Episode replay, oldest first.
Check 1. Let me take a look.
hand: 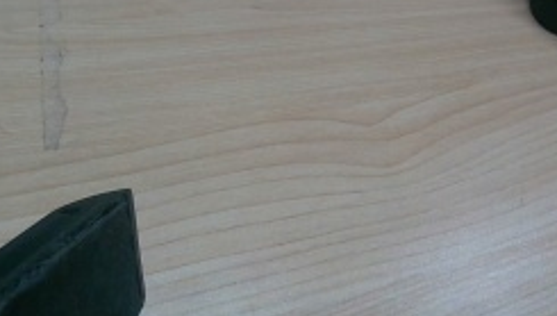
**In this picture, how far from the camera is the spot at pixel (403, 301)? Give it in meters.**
0.142

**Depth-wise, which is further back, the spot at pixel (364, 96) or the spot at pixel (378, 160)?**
spot at pixel (364, 96)

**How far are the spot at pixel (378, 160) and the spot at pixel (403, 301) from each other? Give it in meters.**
0.062

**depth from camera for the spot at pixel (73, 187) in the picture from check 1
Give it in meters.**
0.178

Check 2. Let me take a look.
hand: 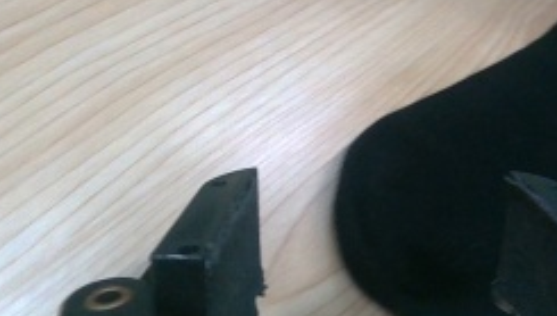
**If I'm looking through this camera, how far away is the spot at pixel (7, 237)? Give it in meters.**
0.130

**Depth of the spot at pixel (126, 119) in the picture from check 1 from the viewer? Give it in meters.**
0.206

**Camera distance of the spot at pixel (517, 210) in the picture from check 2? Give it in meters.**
0.089

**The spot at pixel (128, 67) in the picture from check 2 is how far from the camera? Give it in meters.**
0.167

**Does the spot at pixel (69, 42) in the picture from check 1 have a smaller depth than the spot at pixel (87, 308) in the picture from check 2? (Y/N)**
N

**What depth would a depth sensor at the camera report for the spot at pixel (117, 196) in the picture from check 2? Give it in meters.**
0.140

